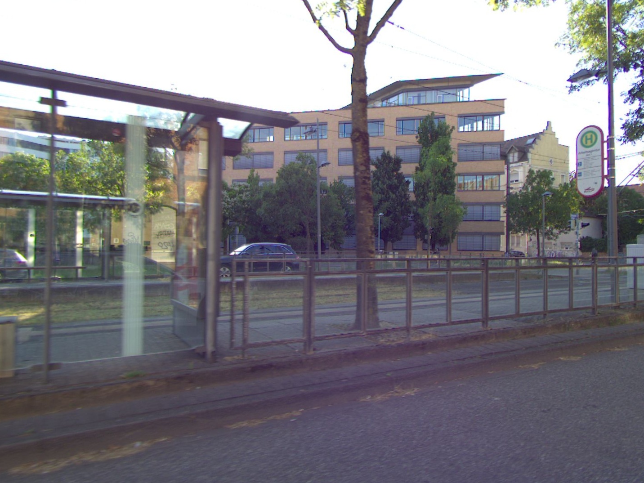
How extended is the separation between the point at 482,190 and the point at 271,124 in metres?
52.9

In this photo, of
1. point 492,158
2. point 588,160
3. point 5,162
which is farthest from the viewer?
point 492,158

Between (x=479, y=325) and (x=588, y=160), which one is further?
(x=588, y=160)

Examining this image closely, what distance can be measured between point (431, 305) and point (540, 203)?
38.8 metres

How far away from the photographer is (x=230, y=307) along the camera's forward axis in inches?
170

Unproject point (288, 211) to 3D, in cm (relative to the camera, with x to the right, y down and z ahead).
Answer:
(-229, -194, 2991)

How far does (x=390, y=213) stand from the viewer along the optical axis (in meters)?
46.2

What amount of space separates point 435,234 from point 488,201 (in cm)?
1191

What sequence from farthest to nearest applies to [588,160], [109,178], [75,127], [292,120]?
[109,178] → [588,160] → [75,127] → [292,120]

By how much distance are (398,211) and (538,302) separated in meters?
38.8

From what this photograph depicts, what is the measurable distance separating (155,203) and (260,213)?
10.4 meters

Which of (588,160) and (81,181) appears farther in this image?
(81,181)

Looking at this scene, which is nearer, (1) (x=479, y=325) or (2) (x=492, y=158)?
(1) (x=479, y=325)

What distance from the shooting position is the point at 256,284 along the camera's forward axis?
47.4ft

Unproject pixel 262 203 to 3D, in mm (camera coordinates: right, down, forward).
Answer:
(-4114, -2551, 30904)

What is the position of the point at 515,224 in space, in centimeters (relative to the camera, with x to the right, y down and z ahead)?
(1921, -166, 4385)

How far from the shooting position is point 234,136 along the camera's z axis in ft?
19.7

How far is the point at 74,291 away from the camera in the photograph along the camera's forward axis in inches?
464

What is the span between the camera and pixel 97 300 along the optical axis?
36.1 feet

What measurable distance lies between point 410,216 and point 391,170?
942 centimetres

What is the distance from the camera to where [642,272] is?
8.96 m

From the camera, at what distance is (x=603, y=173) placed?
28.2 feet

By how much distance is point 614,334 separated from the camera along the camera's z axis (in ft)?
22.5
